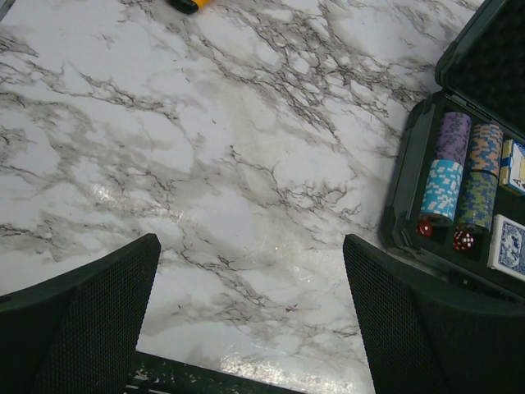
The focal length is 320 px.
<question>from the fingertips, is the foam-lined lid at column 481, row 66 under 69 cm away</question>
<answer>Yes</answer>
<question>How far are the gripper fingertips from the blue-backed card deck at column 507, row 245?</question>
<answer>36.7 cm</answer>
